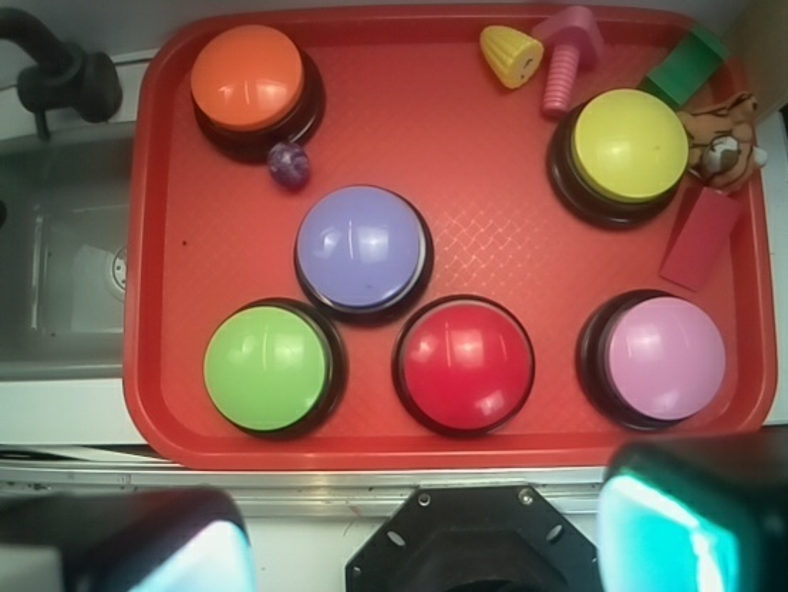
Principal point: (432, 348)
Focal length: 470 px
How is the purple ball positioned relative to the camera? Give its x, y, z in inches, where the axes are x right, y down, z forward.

(-3.4, -4.4, 11.1)

